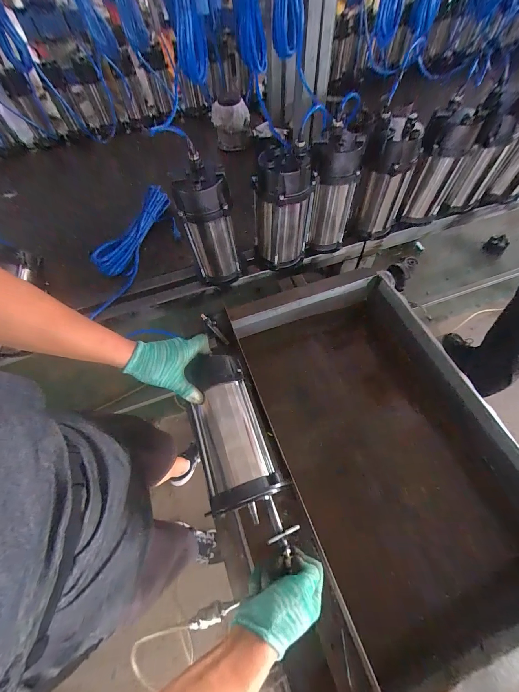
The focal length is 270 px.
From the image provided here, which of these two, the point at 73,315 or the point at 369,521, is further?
the point at 369,521

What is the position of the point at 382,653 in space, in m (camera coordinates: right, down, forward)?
(0.224, 0.560, 0.495)

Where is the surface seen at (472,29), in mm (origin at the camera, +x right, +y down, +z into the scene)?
(922, -1370, 1174)

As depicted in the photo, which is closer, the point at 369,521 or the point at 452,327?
the point at 369,521

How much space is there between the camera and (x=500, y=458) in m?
0.626

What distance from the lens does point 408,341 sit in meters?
0.799

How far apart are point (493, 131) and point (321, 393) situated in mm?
761

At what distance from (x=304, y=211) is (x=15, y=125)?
1.178 metres

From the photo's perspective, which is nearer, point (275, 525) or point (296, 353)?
point (275, 525)

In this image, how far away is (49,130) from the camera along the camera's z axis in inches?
40.78

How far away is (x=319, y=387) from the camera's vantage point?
0.867m

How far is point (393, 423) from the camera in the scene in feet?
2.573

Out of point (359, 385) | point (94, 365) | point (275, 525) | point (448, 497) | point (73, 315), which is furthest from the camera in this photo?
point (94, 365)

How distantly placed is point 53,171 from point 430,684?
1.783 m

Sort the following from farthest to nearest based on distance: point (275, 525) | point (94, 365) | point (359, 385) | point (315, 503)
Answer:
1. point (94, 365)
2. point (359, 385)
3. point (315, 503)
4. point (275, 525)

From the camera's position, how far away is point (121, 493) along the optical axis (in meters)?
0.396

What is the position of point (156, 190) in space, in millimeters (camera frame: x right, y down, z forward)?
(-328, -492, 860)

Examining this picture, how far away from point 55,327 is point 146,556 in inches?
15.54

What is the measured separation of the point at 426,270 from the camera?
1.671 meters

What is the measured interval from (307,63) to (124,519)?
3.958ft

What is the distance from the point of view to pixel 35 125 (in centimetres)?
101.1

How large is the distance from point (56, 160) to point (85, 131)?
175 mm

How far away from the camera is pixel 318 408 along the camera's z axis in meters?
0.855
